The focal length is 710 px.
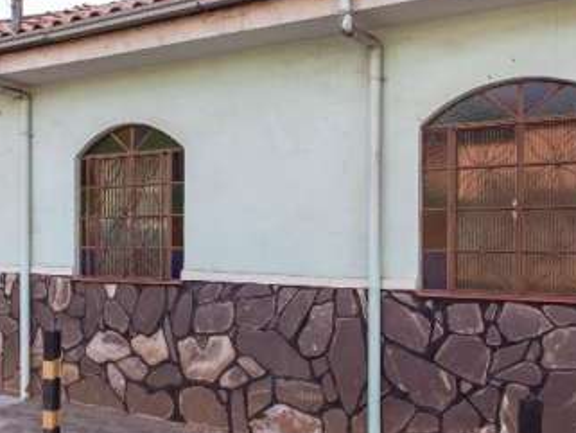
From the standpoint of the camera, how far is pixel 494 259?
17.2 feet

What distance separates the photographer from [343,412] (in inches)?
224

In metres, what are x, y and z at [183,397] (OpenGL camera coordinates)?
(-0.95, -1.65, -6.44)

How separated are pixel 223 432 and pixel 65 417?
1568 mm

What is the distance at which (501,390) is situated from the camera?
16.7 ft

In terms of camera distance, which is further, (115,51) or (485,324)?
(115,51)

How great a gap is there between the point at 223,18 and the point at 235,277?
219cm

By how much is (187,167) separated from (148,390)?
6.97 ft

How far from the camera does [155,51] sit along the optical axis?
20.0 ft

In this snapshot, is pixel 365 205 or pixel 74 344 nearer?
pixel 365 205

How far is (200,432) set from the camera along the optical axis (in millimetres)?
6271

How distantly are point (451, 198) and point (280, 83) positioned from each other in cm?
170

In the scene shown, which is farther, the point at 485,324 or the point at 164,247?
the point at 164,247

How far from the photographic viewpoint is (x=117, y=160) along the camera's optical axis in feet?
22.7

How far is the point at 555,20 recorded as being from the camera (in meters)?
4.96

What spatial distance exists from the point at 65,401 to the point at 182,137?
2.96 metres

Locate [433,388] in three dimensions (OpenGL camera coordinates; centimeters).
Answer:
(105, -126, -532)

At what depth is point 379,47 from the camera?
5477 mm

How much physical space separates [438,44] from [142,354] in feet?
12.5

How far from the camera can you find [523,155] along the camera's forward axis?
16.9 feet

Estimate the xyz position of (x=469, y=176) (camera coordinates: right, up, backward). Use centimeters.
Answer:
(132, 29, -533)
